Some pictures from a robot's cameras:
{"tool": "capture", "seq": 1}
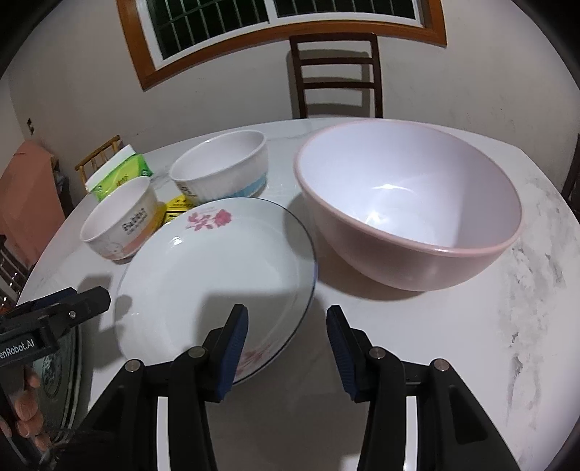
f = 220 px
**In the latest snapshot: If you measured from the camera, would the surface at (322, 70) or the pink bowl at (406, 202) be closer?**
pink bowl at (406, 202)

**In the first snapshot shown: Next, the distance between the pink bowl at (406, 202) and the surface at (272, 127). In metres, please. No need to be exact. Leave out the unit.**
0.35

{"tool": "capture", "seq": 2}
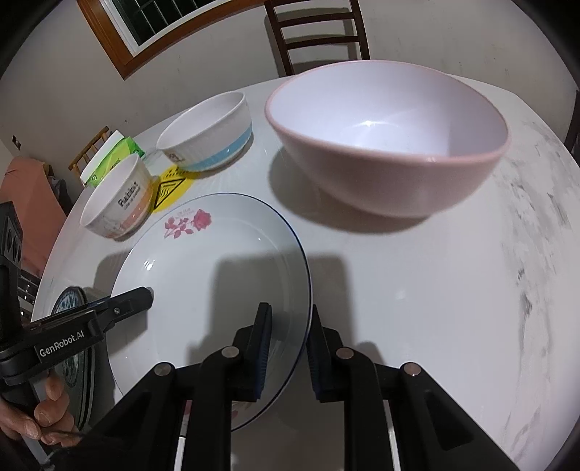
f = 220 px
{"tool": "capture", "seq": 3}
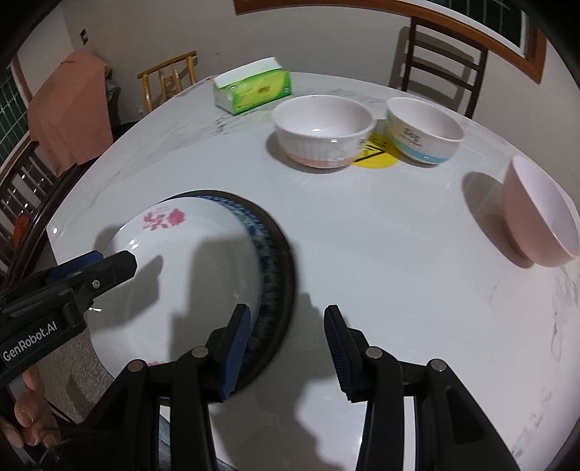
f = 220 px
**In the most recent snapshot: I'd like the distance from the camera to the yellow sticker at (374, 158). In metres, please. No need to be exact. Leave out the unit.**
0.25

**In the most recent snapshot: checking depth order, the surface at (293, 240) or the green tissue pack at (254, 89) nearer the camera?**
surface at (293, 240)

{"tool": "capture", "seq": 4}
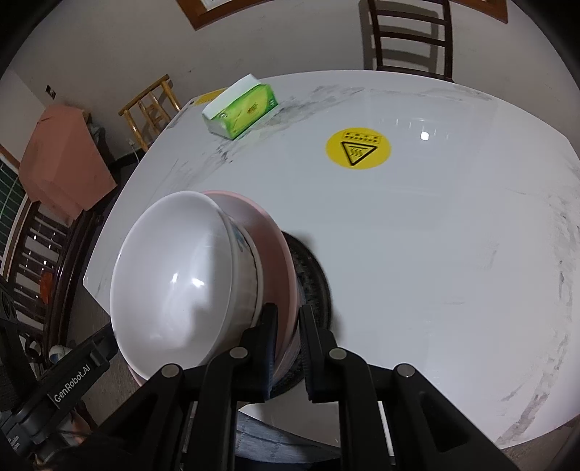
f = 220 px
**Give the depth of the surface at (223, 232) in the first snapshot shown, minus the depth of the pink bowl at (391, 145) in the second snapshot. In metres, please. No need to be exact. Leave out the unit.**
0.04

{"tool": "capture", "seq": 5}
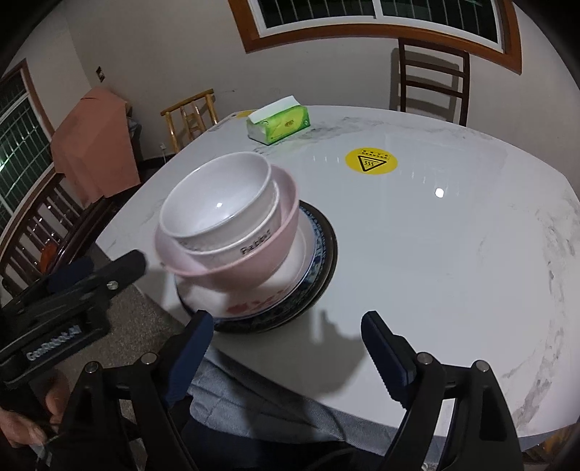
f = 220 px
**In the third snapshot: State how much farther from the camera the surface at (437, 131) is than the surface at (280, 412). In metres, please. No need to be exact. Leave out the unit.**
0.11

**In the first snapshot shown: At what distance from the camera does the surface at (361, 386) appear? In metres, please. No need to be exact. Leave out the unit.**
0.06

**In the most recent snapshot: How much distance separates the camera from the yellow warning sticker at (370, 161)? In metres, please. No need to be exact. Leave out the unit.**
0.36

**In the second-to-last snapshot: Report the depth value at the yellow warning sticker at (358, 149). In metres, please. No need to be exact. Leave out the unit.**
0.29

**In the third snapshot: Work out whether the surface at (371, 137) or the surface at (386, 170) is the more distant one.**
surface at (371, 137)

